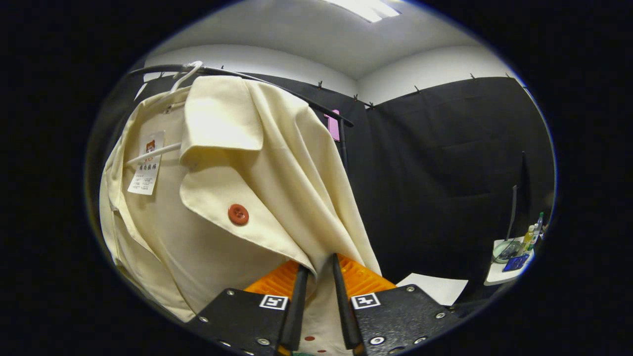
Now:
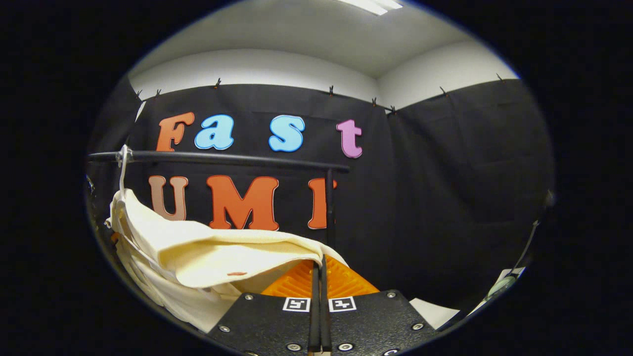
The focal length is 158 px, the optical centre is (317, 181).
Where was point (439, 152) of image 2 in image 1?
[413, 139]
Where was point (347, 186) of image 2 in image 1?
hidden
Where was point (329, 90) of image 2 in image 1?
[318, 84]
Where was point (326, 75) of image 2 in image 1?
[314, 73]
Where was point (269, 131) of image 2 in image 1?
hidden
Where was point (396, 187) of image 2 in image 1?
[375, 170]
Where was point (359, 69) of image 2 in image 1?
[342, 70]
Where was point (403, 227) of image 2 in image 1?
[384, 205]
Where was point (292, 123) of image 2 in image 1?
hidden
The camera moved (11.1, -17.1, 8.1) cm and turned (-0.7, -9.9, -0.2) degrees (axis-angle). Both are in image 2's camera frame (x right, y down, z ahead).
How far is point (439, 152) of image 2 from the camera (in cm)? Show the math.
Match in image 1: (413, 139)
Lens distortion: too large to triangulate
Depth ≈ 82.9 cm
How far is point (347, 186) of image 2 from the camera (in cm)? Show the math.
Match in image 1: hidden, so can't triangulate
Depth ≈ 93.6 cm
